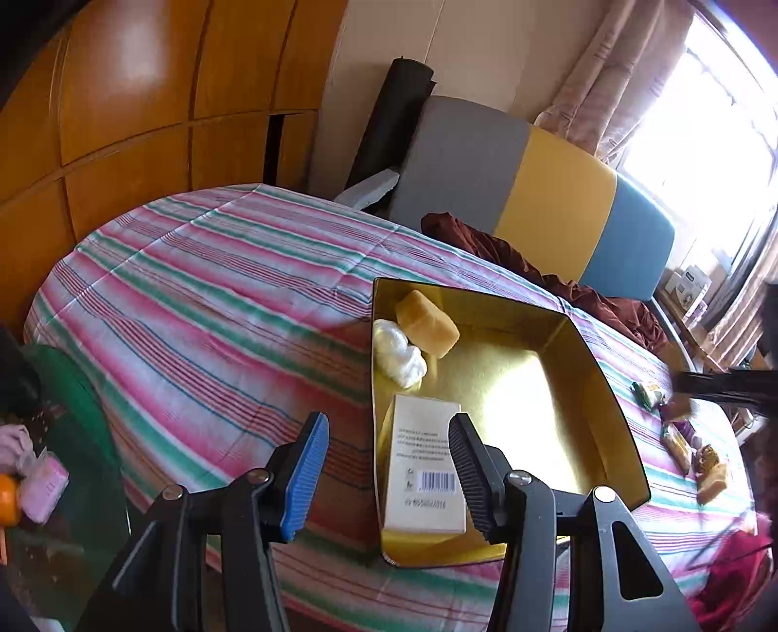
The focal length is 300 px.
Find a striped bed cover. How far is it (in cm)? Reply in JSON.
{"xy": [203, 292], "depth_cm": 31.5}
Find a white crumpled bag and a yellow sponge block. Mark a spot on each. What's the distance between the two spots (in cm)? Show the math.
White crumpled bag: pixel (400, 352), depth ≈ 28.1 cm
Yellow sponge block: pixel (428, 322), depth ≈ 28.7 cm
Offset in the image plane ≈ 4.0 cm
Depth offset = 28.7 - 28.1 = 0.6 cm
Distance = √(offset in the image plane² + depth offset²) = √(4.0² + 0.6²) = 4.0 cm
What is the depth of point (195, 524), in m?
0.06
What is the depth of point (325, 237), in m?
0.47
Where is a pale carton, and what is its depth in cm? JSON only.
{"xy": [423, 461], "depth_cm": 17.7}
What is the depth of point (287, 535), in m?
0.06
